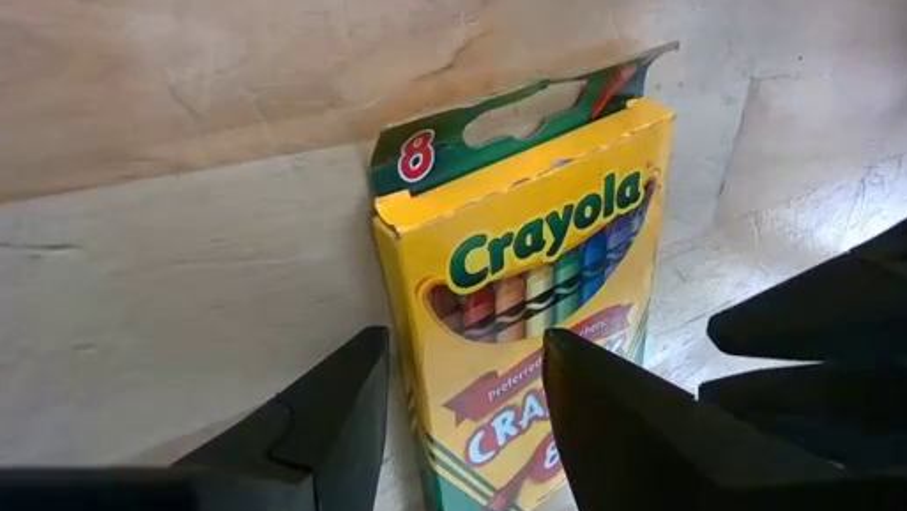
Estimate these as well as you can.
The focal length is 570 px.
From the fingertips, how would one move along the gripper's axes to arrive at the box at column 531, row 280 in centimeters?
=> right by 1.3cm, up by 1.1cm, forward by 0.8cm
